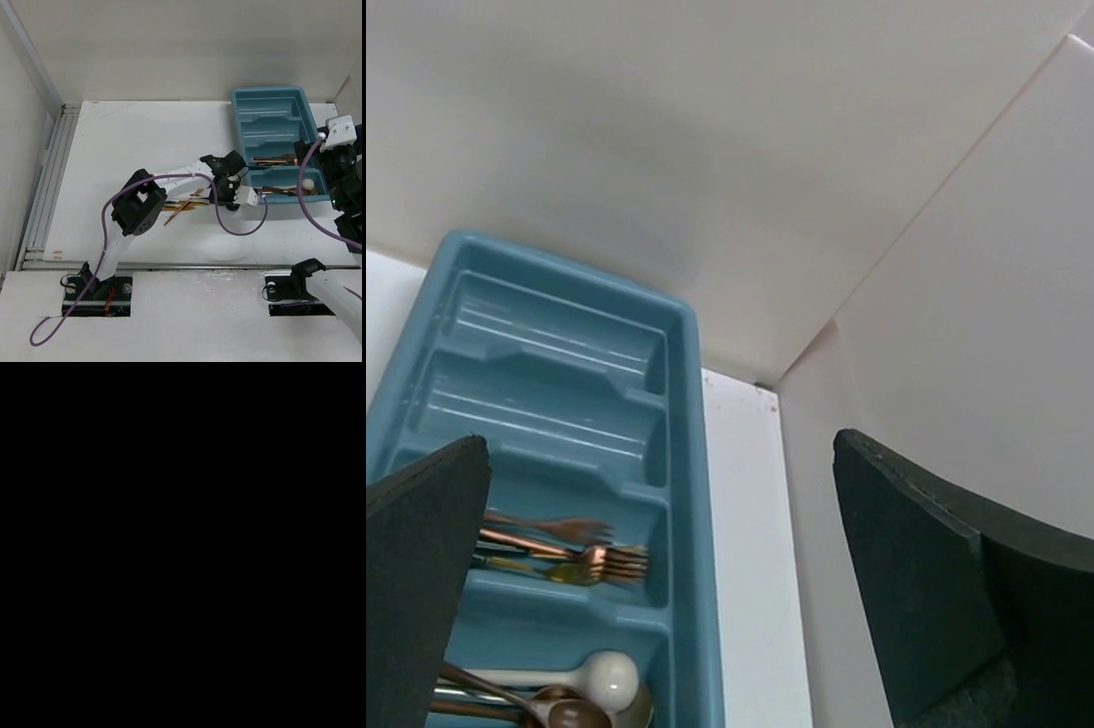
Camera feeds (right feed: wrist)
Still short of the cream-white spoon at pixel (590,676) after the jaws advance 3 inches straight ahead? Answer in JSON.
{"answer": false}
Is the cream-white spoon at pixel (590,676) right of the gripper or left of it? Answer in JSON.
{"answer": "left"}
